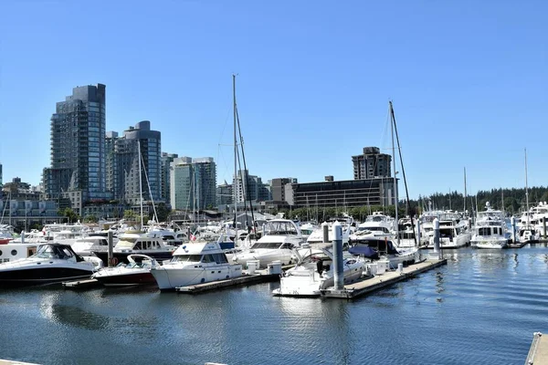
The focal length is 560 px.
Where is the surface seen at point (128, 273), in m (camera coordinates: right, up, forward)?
(-9.75, -6.08, 37.72)

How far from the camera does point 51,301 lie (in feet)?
108

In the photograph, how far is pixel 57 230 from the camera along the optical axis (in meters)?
76.2

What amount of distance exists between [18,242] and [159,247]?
16.5 m

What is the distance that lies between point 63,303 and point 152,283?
7506 millimetres

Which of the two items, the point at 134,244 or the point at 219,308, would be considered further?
the point at 134,244

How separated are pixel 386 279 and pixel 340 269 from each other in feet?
20.0

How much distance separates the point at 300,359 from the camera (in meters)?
18.8

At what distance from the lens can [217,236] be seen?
7281 centimetres

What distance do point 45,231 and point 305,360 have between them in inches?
2446

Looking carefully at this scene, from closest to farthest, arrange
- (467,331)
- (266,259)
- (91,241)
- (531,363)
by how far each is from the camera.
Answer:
(531,363) < (467,331) < (266,259) < (91,241)

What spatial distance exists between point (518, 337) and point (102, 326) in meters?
17.5

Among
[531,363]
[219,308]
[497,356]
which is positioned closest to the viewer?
[531,363]

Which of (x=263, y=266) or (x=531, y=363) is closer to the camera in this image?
(x=531, y=363)

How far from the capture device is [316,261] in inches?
1332

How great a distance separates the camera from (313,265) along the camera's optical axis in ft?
109

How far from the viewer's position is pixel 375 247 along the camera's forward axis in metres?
44.5

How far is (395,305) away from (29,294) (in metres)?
23.0

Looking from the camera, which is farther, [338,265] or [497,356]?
[338,265]

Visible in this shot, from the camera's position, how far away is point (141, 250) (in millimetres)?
47875

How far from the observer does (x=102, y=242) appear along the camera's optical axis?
172ft

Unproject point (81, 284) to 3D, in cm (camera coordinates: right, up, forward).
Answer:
(-1296, -686, 3800)

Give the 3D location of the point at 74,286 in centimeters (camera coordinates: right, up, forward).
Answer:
(-1332, -698, 3762)
